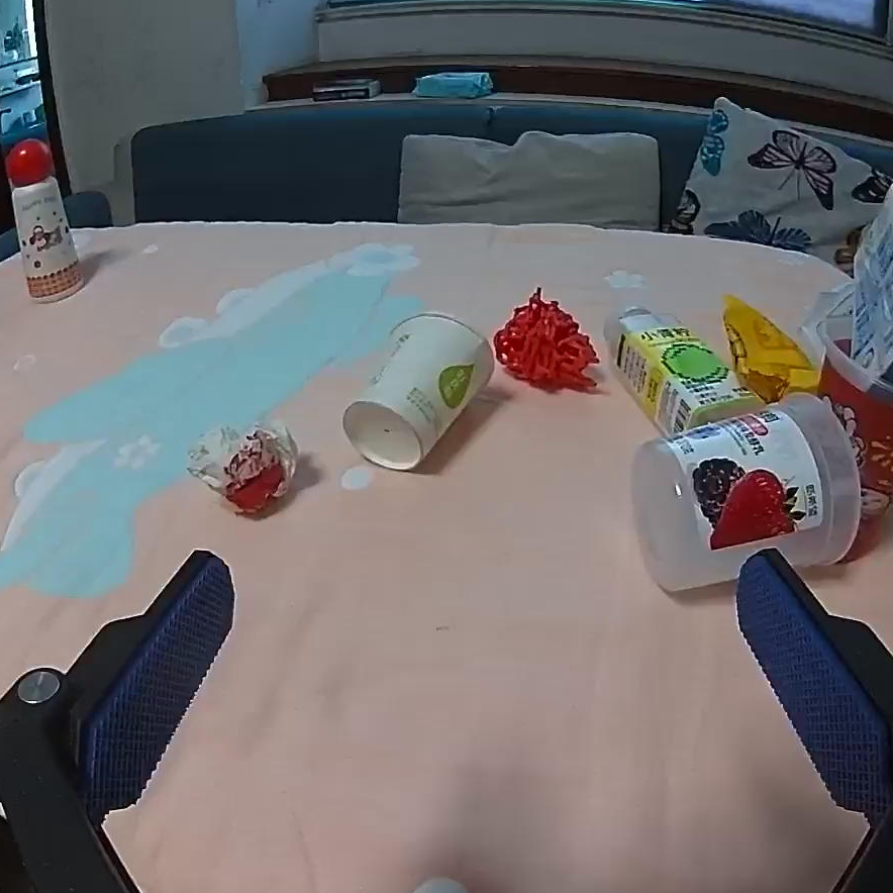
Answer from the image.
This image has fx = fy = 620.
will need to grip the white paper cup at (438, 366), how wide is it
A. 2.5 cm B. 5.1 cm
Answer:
B
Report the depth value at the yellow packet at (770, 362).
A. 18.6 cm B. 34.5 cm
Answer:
B
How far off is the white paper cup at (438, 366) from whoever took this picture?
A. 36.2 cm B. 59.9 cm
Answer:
A
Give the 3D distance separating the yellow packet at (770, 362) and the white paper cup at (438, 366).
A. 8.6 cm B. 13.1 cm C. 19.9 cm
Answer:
C
